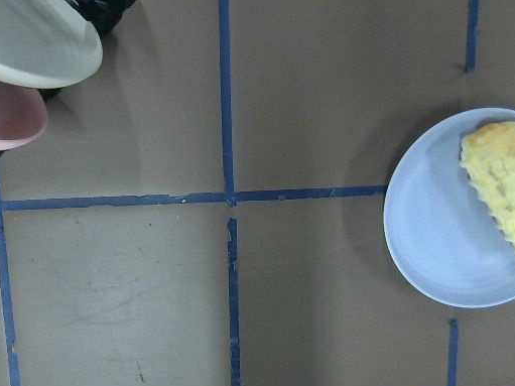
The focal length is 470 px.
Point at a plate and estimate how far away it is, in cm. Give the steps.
Position in the image: (446, 245)
Edge pixels: (453, 116), (453, 304)
Size in pixels = 304 − 116 = 188 px
True size ≈ 19.0 cm
Distance from the camera = focal length × true size / size in pixels = 470 × 19.0 / 188 = 47.5 cm
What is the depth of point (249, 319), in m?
0.51
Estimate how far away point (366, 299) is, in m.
0.50
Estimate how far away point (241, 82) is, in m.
0.47
